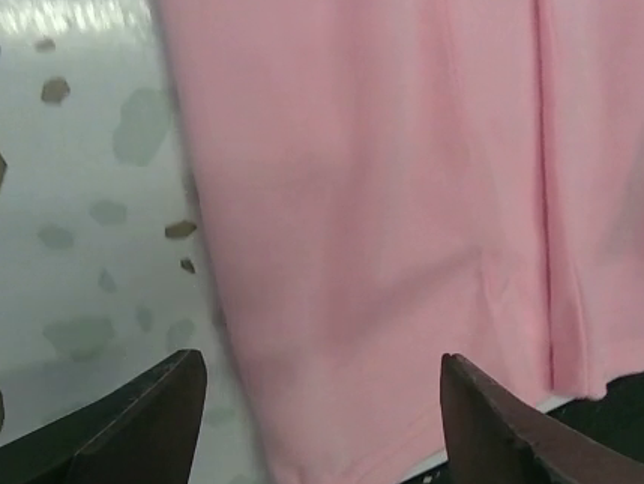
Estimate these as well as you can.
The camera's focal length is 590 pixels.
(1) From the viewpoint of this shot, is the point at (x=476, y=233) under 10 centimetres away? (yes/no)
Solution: No.
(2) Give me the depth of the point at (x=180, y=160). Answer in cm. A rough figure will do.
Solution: 19 centimetres.
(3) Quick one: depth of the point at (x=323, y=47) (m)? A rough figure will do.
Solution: 0.21 metres.
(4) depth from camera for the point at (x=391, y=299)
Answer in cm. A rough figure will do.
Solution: 23 centimetres.
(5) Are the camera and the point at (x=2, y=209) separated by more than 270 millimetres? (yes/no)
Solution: No.
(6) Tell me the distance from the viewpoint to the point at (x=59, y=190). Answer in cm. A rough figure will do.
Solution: 17 centimetres.
